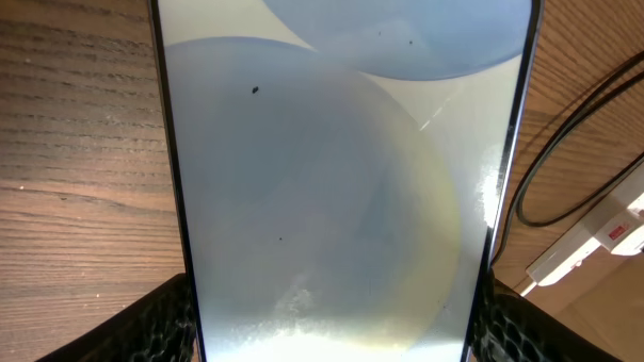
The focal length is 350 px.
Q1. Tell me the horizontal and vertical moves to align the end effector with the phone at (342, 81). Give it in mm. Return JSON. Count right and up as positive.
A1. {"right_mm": 1, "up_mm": 58}

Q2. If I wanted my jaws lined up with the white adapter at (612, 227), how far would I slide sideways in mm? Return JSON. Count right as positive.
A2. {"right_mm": 311}

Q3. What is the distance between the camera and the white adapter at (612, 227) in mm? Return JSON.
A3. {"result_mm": 394}

